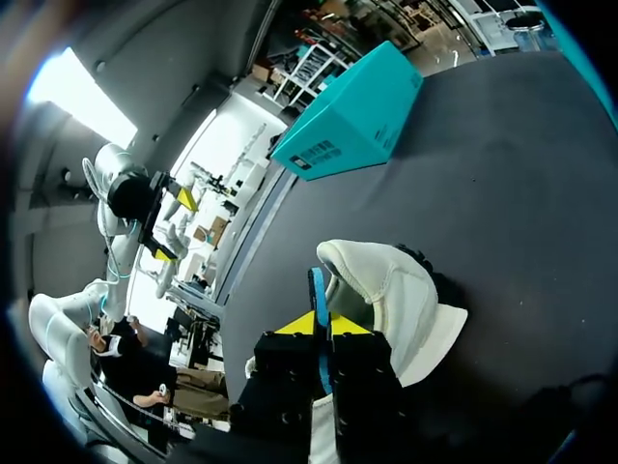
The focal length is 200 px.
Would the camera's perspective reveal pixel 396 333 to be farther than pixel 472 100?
No

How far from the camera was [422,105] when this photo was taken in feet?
1.006

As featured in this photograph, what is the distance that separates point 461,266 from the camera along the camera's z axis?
0.152 meters

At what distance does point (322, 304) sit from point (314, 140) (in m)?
0.346

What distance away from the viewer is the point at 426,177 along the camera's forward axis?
0.233 m

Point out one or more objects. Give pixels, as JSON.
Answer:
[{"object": "thin blue insole", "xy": [316, 288]}]

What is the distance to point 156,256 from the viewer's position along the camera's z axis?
0.246 meters

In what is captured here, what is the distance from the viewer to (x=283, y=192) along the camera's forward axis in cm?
80.2

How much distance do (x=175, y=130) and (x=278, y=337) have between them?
17.127 ft

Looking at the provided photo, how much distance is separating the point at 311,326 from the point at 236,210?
13.339ft

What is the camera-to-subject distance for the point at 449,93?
0.827 ft

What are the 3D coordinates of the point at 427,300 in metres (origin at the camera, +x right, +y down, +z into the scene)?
(0.062, 0.038, 0.108)

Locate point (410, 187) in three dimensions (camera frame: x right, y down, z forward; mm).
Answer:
(117, -68, 250)

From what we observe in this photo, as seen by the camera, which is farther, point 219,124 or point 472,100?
point 219,124

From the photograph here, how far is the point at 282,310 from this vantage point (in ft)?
1.208

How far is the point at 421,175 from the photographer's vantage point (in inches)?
9.55

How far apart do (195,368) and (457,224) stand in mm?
2058

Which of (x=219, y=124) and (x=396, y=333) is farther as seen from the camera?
(x=219, y=124)
